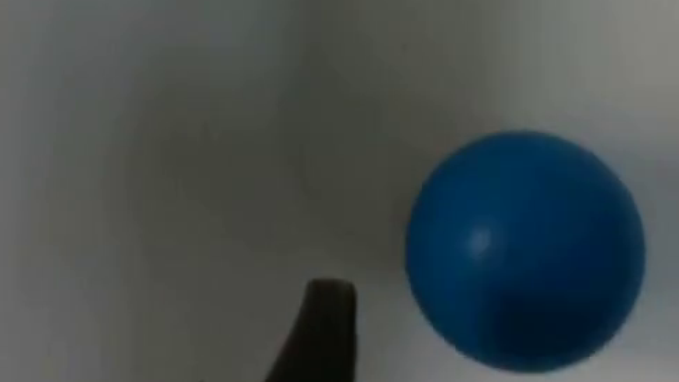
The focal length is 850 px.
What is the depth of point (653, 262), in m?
0.185
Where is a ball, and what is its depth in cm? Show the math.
Location: (527, 248)
Edge pixels: (408, 224), (642, 279)
Apparent size = √((642 − 408)² + (279 − 224)²) = 240 px
Physical size ≈ 4.3 cm
Distance = focal length × physical size ÷ apparent size = 850 × 4.3 ÷ 240 = 15.2 cm
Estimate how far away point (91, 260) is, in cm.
18.7
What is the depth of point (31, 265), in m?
0.187
